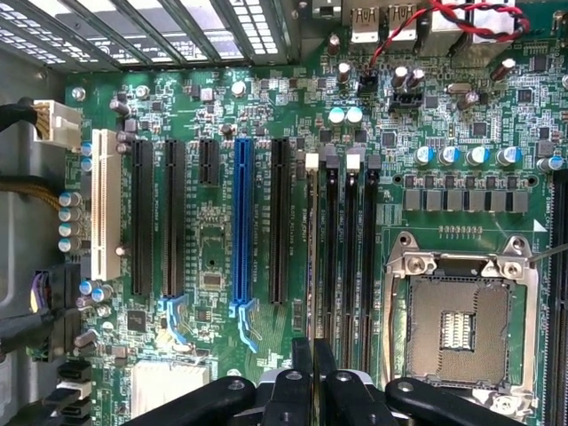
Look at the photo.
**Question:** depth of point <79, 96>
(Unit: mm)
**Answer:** 211 mm

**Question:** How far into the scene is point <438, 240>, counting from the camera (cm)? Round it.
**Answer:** 19 cm

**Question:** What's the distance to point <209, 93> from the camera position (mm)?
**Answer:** 200 mm

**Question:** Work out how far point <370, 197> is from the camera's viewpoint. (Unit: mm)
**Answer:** 186 mm

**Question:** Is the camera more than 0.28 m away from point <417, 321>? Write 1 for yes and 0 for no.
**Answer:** 0

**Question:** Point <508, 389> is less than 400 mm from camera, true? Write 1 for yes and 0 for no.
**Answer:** 1

